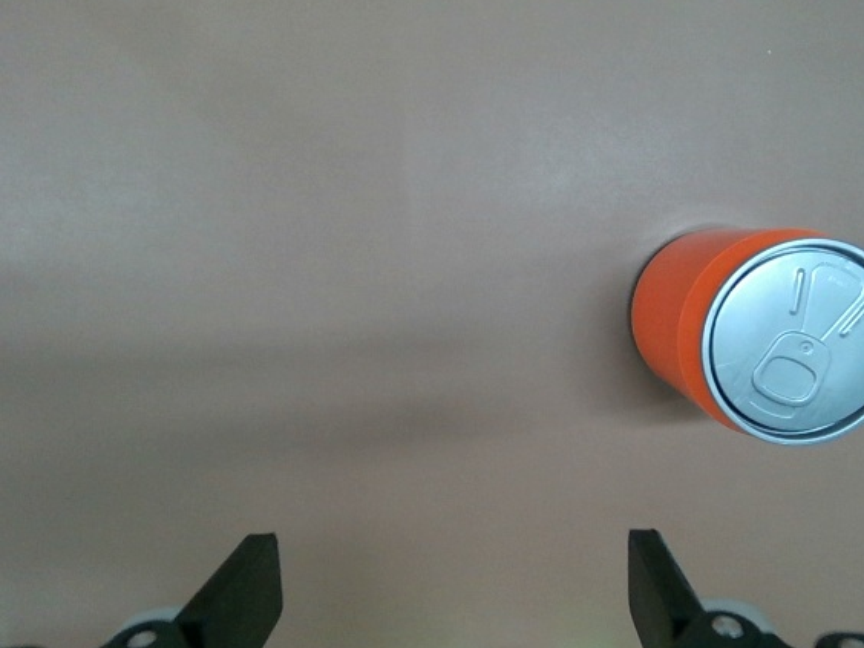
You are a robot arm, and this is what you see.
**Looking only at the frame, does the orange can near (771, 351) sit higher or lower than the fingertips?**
The orange can near (771, 351) is higher in the frame.

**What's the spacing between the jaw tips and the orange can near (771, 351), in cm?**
Something like 38.1 centimeters.

